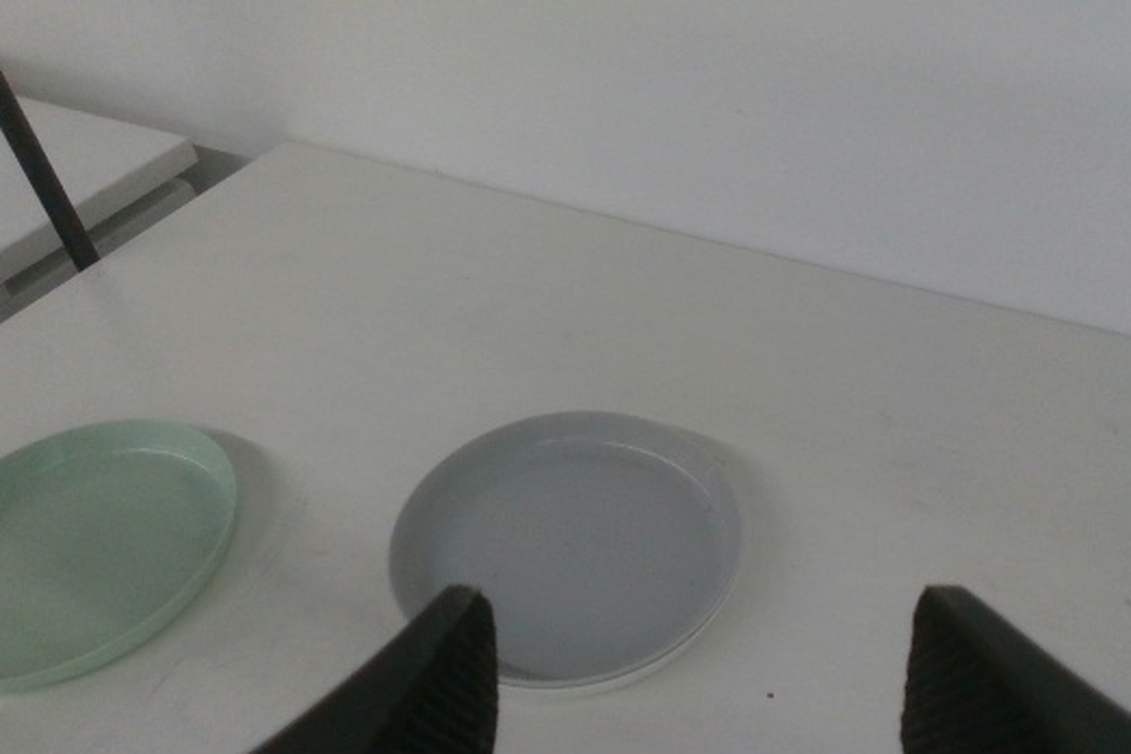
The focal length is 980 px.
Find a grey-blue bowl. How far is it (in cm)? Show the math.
Pixel: (568, 544)
Edge pixels: (391, 550), (737, 550)
Span in the image = 737 - 391 = 346 px
True span: about 18.3 cm
Depth = focal length * true span / span in the image = 980 * 18.3 / 346 = 51.8 cm
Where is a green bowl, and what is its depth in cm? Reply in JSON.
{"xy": [89, 544], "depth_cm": 56.3}
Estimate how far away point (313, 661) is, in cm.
49.6
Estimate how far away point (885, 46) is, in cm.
59.9
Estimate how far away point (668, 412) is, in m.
0.60
